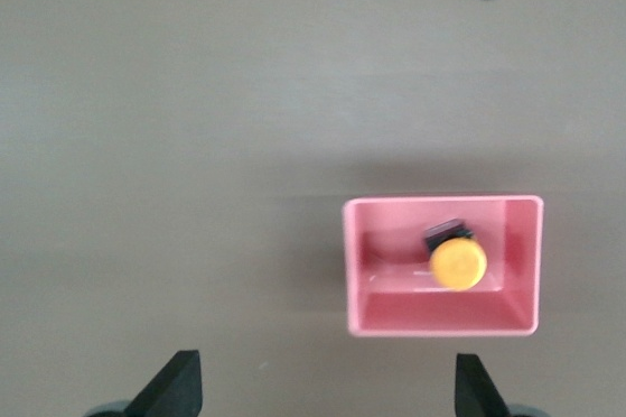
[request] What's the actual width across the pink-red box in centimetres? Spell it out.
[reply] fifteen centimetres
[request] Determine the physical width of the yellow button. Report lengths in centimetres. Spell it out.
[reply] four centimetres
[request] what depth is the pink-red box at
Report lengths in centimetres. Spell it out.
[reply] thirty-nine centimetres
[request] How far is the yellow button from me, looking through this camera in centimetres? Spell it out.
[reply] thirty-one centimetres
